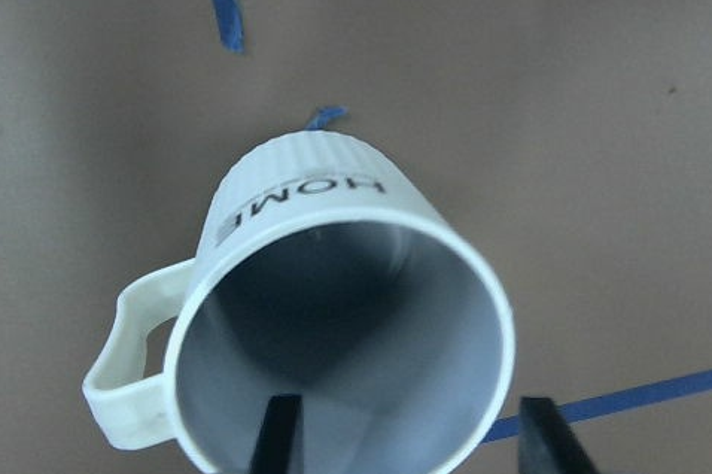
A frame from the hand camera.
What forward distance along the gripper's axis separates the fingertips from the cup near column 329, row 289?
9.8 centimetres
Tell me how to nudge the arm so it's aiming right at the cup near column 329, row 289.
2.3 centimetres left / 0.9 centimetres up
